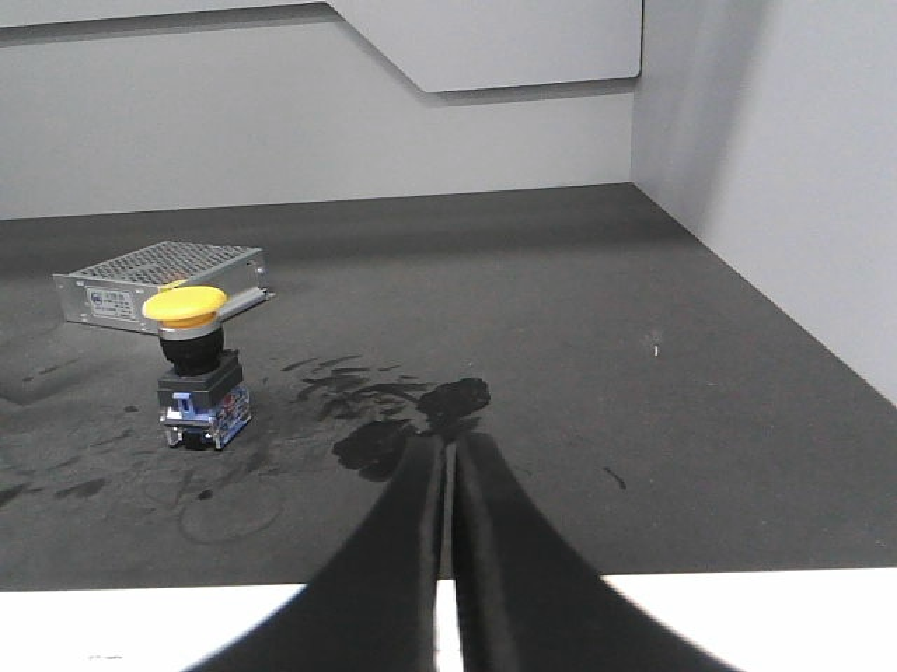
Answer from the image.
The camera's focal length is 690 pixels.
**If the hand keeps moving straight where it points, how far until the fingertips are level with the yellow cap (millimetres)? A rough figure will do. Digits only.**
210

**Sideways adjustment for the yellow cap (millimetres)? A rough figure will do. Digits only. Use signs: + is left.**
+121

